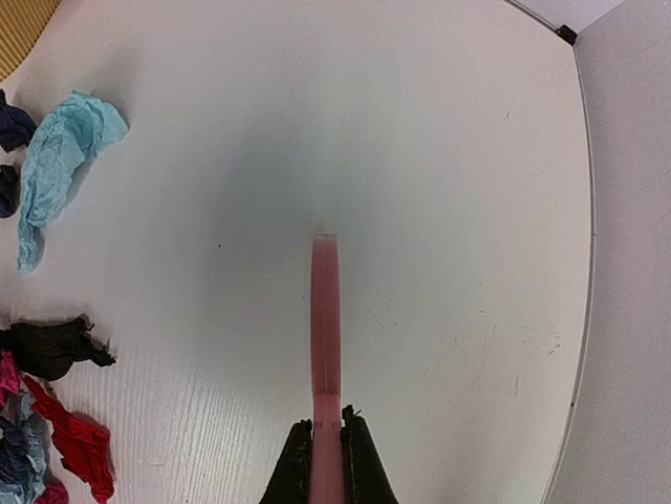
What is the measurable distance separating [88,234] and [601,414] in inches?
19.78

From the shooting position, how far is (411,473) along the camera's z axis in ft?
0.811

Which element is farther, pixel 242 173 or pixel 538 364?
pixel 538 364

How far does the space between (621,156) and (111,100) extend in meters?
0.524

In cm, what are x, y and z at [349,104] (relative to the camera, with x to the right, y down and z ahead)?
(1.7, -11.8, 27.1)

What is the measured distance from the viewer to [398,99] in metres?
0.283

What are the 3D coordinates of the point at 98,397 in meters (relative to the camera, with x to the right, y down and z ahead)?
(-0.158, 0.099, 0.199)

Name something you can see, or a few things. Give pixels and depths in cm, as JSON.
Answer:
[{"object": "black wad", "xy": [47, 348], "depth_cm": 18.7}, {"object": "light blue wad", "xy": [57, 158], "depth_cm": 18.8}]

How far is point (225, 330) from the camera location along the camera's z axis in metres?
0.228

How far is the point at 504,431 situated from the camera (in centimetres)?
27.3

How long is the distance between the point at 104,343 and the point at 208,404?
82 mm

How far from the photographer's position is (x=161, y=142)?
0.232m

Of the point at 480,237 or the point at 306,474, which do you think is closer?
the point at 306,474

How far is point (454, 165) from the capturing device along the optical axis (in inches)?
11.35

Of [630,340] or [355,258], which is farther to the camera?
[630,340]

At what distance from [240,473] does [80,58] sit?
34.8 cm

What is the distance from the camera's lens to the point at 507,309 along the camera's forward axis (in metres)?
0.286

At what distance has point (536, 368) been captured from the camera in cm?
28.8
